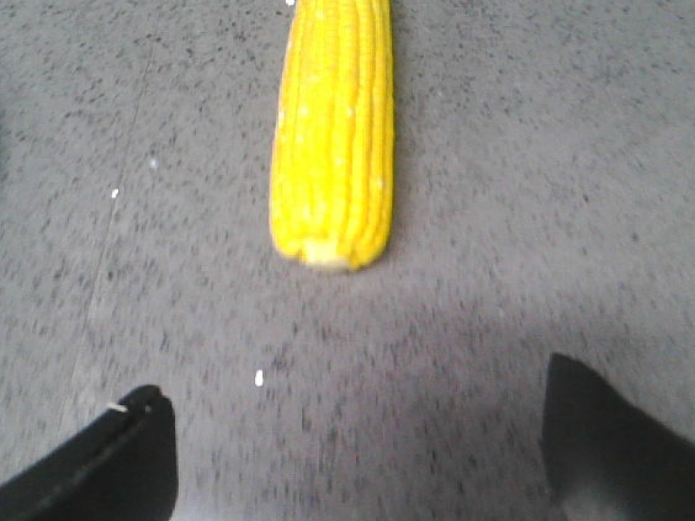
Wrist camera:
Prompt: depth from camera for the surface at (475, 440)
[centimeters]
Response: 24.7 cm

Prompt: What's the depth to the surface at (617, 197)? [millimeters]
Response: 285 mm

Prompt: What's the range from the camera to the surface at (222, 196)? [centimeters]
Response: 27.9 cm

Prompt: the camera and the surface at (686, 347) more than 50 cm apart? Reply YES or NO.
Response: NO

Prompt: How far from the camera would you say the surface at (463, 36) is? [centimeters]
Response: 31.3 cm

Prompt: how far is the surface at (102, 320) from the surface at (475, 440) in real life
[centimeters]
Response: 16.3 cm

